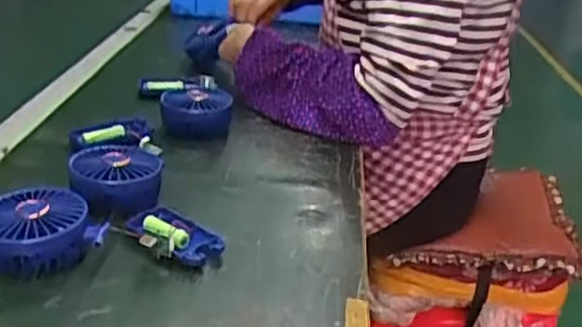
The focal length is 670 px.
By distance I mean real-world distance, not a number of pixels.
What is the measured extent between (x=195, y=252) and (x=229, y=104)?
0.27 m

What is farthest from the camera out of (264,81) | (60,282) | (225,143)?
(264,81)

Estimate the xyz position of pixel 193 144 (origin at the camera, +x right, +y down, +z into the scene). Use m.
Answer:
(-0.111, -0.022, 0.758)

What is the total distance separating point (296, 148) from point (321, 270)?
9.86 inches

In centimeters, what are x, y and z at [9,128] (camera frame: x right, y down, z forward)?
(-31.4, -3.9, 75.1)

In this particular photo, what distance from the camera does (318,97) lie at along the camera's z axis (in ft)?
2.67

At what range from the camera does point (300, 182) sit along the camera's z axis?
2.376ft

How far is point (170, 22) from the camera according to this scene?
106.9cm

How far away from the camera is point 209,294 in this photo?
1.766ft

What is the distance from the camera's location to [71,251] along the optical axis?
559mm

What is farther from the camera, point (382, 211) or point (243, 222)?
point (382, 211)

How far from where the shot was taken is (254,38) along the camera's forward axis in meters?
0.83

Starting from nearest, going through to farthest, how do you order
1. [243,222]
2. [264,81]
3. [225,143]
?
[243,222] → [225,143] → [264,81]

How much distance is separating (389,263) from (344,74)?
348 millimetres

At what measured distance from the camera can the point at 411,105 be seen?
2.774 feet

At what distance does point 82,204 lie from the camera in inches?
22.17

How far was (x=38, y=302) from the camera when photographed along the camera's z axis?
20.10 inches

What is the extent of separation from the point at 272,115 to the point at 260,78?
5.2cm

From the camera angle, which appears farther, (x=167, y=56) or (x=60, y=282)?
(x=167, y=56)

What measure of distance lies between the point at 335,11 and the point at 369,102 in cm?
14.8

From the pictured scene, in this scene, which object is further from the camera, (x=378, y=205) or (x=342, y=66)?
(x=378, y=205)

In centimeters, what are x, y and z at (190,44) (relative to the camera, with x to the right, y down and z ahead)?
(-14.8, -17.7, 99.3)

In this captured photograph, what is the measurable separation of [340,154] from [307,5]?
47.1 centimetres
